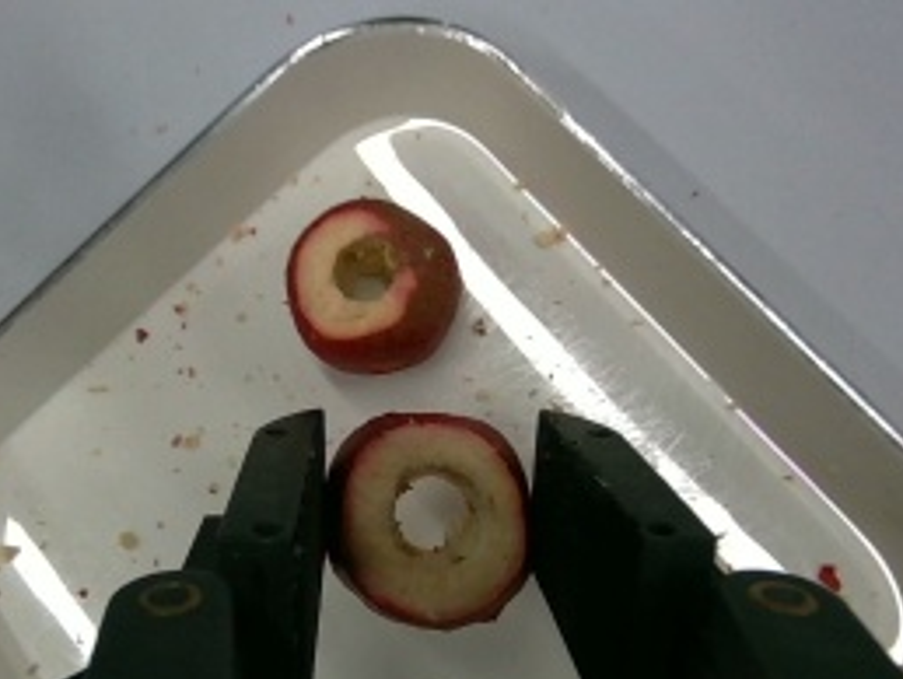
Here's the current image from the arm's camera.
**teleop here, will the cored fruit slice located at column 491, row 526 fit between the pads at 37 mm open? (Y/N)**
Y

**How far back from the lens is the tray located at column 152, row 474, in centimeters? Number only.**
14.5

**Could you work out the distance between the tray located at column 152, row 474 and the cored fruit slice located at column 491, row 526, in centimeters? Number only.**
8.3

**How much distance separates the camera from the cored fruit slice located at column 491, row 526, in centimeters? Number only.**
8.3

